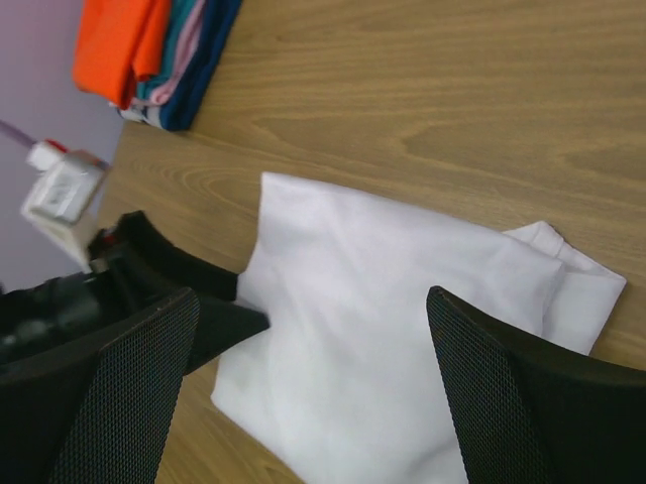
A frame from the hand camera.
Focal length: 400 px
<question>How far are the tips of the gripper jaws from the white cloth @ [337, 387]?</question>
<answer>roughly 124 mm</answer>
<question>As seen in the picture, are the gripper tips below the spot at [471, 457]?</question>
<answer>no</answer>
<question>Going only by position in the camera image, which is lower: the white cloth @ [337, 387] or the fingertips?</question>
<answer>the white cloth @ [337, 387]</answer>
